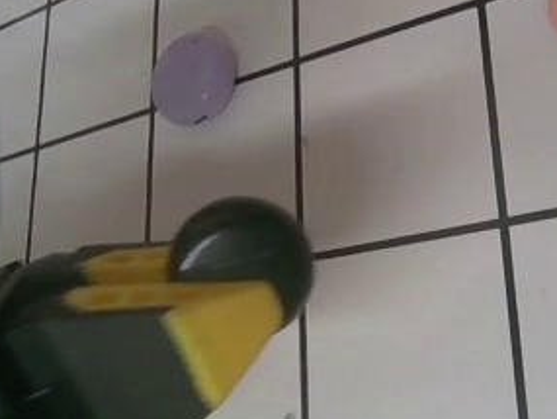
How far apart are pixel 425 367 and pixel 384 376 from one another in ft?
0.064

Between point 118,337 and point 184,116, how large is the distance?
0.626ft

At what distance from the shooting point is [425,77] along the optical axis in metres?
0.337

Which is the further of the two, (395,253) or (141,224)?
(141,224)

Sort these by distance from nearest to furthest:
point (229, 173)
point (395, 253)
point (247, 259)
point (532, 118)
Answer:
point (247, 259)
point (532, 118)
point (395, 253)
point (229, 173)

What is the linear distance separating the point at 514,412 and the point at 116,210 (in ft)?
0.826

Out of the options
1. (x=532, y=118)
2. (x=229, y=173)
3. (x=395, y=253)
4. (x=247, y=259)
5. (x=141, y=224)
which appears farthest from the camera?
(x=141, y=224)

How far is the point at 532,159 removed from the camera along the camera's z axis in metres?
0.298

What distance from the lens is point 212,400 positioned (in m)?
0.243

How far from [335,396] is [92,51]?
273mm

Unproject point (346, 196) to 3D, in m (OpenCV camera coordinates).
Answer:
(0.032, -0.006, 0.350)

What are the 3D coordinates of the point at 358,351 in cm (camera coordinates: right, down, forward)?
(3.5, 6.0, 33.0)

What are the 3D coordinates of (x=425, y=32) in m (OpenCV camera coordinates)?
(0.066, -0.080, 0.342)

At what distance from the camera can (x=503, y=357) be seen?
28.9cm

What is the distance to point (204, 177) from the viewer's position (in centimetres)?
40.8

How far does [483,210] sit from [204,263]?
11.9 cm

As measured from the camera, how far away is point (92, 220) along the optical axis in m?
0.455

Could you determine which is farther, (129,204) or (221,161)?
(129,204)

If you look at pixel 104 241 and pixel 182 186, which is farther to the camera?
pixel 104 241

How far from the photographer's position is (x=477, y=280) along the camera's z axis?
30.2 cm

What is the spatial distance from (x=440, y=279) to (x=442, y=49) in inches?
4.00

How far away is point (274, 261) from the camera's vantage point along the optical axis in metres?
0.256

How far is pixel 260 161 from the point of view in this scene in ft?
1.267
